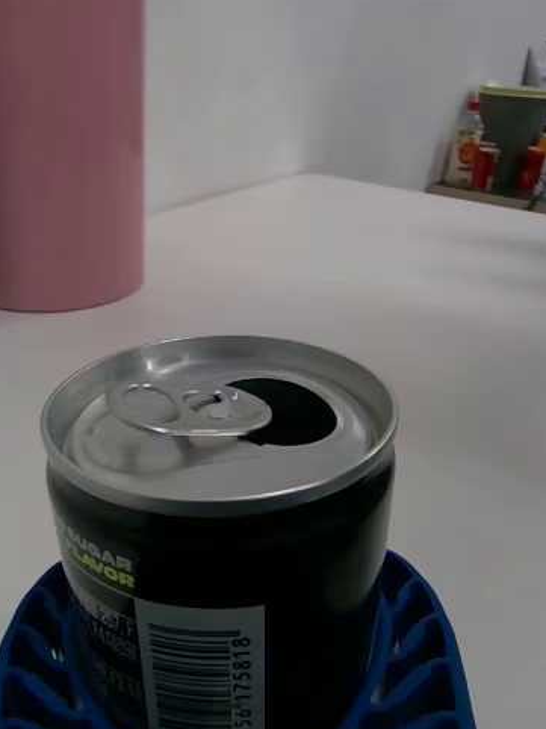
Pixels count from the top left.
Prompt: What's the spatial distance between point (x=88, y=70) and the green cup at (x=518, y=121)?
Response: Estimated: 1.513 m.

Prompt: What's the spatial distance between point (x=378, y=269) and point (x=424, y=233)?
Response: Estimated: 0.162 m.

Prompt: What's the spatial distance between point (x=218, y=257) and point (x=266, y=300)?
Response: Estimated: 0.110 m.

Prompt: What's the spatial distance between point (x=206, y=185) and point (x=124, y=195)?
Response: Estimated: 0.348 m.

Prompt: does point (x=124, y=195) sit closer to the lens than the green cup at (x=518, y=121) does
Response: yes

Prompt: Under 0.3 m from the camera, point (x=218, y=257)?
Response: no

